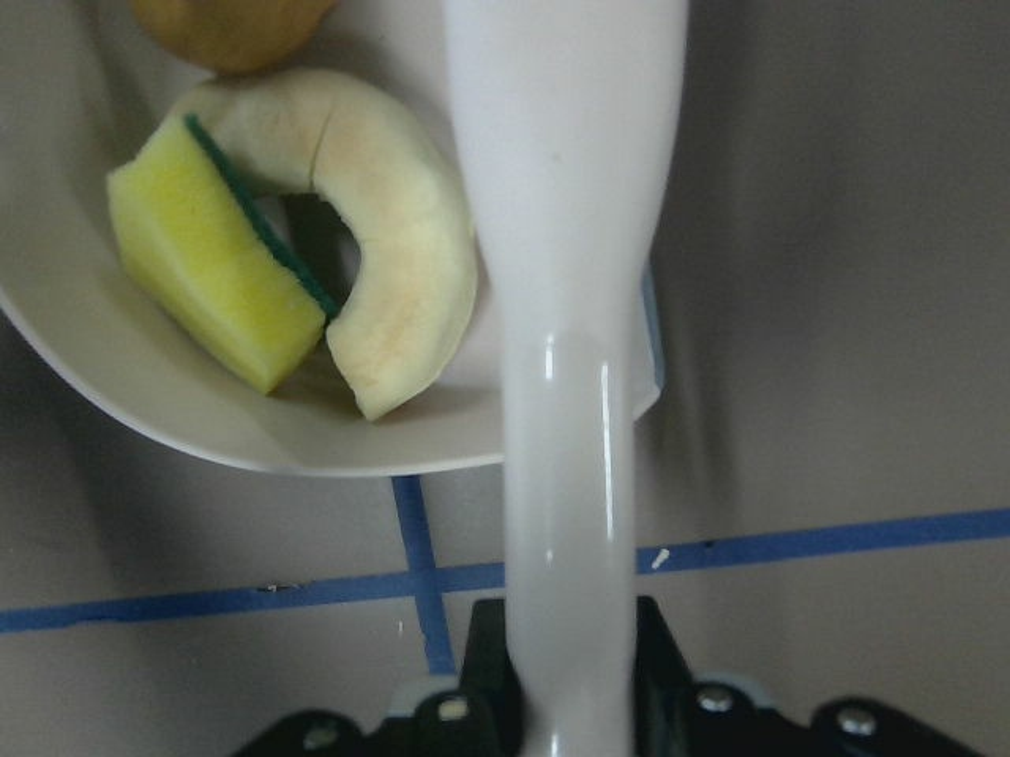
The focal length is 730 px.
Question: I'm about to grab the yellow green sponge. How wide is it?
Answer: 37 mm

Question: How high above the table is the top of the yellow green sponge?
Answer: 51 mm

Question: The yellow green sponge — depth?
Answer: 187 mm

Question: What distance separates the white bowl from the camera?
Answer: 217 mm

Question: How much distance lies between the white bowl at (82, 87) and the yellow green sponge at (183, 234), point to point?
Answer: 73 mm

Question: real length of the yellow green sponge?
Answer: 67 mm

